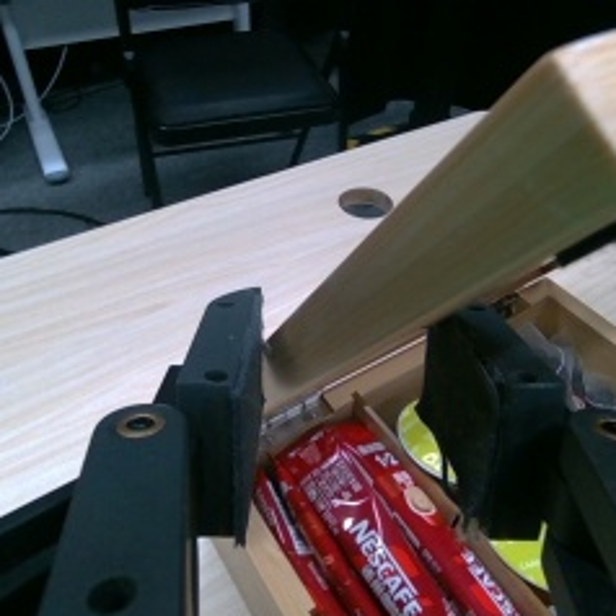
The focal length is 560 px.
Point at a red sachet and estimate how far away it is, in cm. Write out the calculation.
Pixel: (330, 474)
Edge pixels: (345, 553), (393, 517)
Apparent size = sqrt((393 - 345)^2 + (553 - 517)^2) = 60 px
Real size: about 2.3 cm
Depth = focal length * real size / apparent size = 560 * 2.3 / 60 = 21.5 cm
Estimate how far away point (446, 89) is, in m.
1.604
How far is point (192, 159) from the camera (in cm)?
178.5
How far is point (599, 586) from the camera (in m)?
0.065
